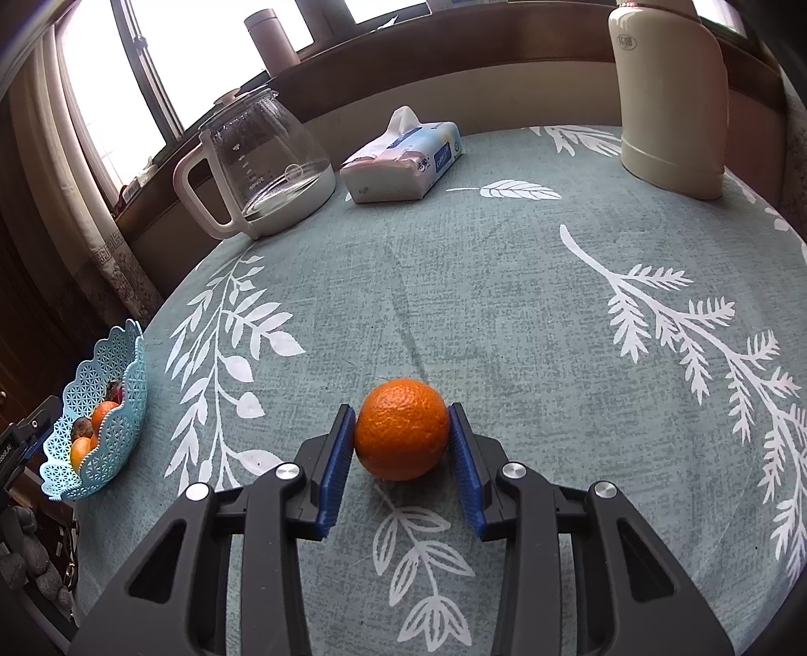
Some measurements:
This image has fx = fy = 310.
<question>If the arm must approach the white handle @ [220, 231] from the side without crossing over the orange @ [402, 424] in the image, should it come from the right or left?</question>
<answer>left</answer>
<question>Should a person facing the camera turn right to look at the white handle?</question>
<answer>yes</answer>
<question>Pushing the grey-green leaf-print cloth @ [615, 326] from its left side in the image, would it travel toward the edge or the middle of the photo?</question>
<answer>the edge</answer>
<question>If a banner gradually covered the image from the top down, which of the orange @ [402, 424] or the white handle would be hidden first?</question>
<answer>the white handle</answer>
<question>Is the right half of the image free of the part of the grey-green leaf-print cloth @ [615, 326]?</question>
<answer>no</answer>
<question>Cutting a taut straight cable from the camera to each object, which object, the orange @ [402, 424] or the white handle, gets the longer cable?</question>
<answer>the white handle</answer>
